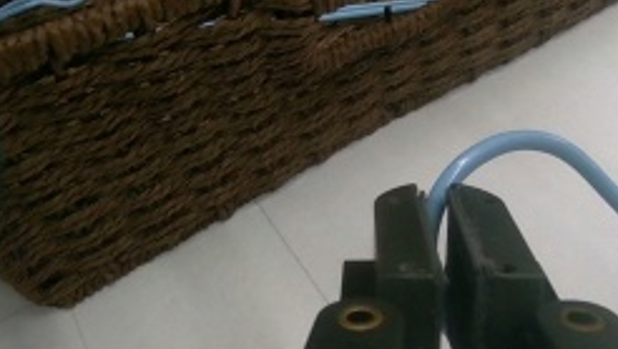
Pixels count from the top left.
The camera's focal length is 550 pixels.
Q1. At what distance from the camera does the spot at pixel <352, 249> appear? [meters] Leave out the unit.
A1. 0.242

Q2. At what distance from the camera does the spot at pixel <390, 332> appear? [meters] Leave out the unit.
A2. 0.066

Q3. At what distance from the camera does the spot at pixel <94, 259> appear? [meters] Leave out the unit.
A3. 0.237

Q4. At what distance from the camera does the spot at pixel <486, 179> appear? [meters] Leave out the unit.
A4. 0.254

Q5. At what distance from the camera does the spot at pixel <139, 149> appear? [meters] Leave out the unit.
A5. 0.217

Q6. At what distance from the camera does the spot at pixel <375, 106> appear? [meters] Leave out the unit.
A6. 0.273

